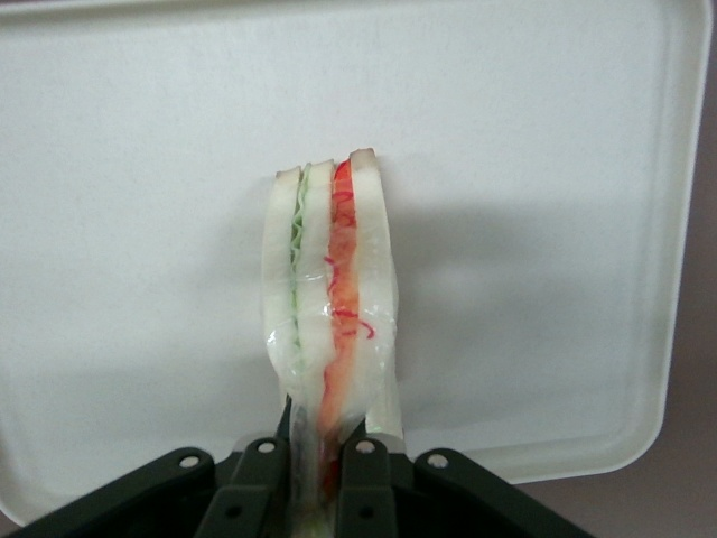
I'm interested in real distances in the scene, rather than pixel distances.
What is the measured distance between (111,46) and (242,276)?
11.6 centimetres

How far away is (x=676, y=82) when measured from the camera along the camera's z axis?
0.203 m

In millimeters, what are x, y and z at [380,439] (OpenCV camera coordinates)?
(6, 51, 134)

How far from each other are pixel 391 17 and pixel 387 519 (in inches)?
7.59

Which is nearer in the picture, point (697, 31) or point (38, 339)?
point (697, 31)

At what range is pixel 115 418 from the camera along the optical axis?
0.783ft

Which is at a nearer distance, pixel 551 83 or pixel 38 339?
pixel 551 83

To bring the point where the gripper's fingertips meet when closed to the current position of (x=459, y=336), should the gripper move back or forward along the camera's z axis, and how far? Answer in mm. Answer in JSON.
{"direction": "forward", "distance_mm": 72}

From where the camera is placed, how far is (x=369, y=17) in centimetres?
19.0

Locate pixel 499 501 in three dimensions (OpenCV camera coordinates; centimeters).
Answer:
(3.0, 5.0, 9.5)

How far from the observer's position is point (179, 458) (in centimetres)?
10.9

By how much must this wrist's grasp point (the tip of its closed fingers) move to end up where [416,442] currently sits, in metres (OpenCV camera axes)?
(0.044, 0.045, 0.089)

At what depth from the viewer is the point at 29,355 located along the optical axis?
0.740 feet

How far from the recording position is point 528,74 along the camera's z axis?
20.0 cm

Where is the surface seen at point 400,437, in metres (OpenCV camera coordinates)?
(0.013, 0.056, 0.149)

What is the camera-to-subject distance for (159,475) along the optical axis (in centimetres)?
10.4

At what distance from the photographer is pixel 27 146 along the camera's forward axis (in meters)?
0.197

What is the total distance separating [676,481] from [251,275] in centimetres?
28.9

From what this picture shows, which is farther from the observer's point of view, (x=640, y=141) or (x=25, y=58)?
(x=640, y=141)

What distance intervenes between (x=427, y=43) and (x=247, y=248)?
0.127 m

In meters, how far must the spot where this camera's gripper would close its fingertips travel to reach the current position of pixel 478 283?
0.108

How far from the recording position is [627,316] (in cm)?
23.7

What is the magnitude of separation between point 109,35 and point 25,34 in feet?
0.112

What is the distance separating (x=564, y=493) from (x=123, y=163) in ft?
1.022

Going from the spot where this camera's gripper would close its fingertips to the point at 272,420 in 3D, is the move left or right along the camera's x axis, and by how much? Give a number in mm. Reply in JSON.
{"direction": "left", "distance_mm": 38}
